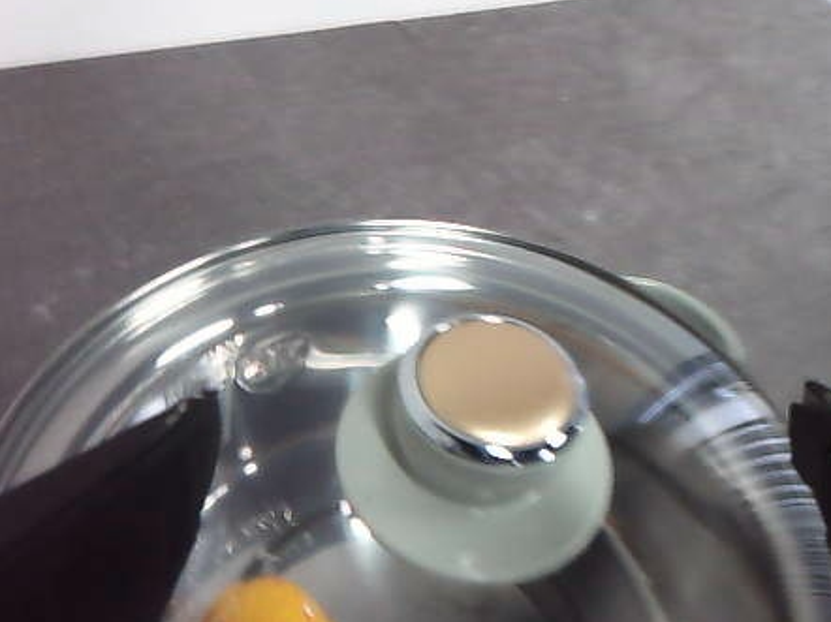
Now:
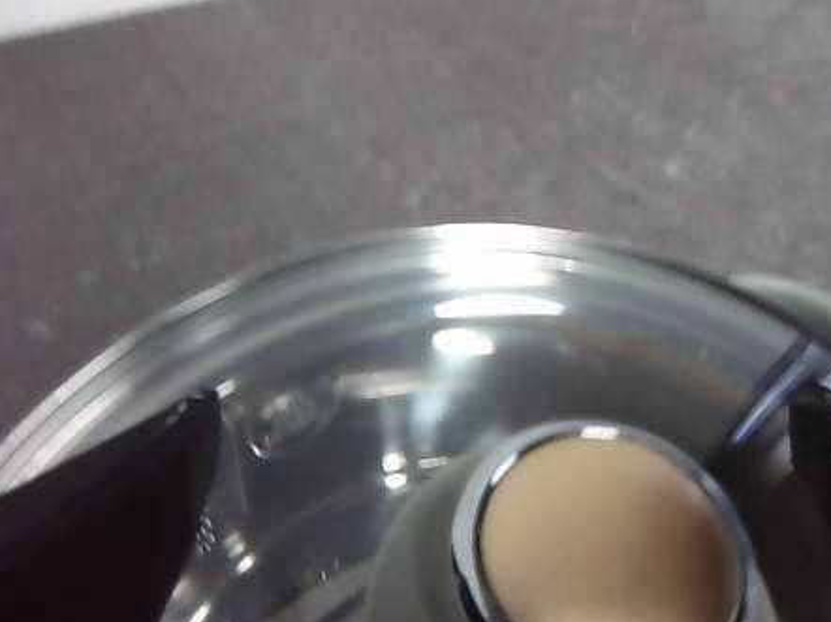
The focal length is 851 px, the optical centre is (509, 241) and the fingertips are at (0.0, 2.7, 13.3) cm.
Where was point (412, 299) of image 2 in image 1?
[372, 273]
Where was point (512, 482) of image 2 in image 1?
[438, 342]
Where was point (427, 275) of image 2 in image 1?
[385, 256]
